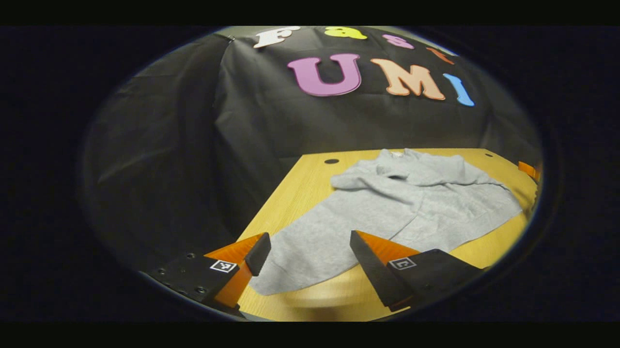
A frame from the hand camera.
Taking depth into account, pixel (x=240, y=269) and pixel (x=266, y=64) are 0.893 m apart.
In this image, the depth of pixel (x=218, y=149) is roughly 0.676 m.
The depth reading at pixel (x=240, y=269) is 0.072 m.
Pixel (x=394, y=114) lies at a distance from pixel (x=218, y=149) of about 0.895 m.
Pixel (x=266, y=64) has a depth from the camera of 0.557 m.
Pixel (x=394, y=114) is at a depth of 0.612 m.
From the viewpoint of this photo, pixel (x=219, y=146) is 0.675 m away.
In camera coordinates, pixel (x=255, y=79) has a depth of 0.598 m.
